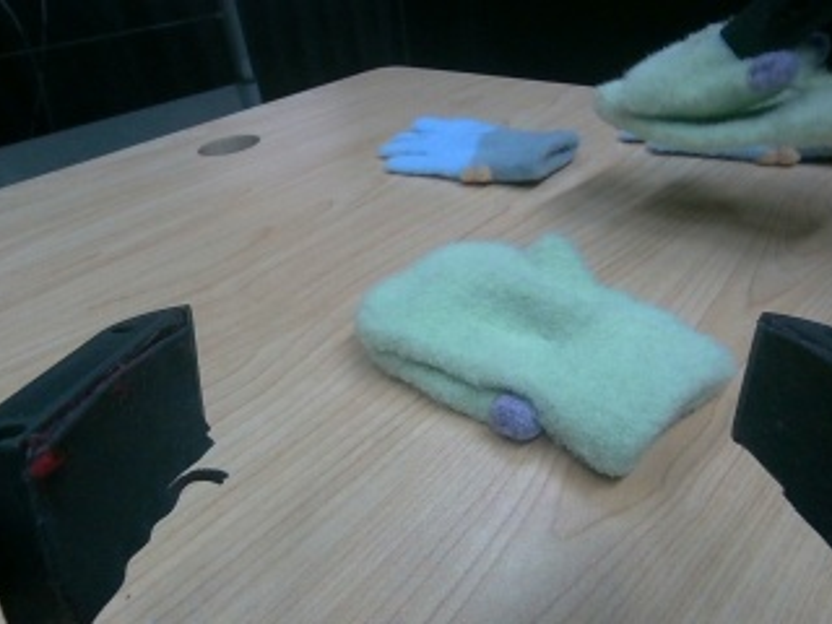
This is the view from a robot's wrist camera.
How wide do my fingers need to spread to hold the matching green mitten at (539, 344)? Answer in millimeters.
About 103 millimeters across.

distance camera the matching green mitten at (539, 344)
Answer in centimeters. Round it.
Its depth is about 18 centimeters.

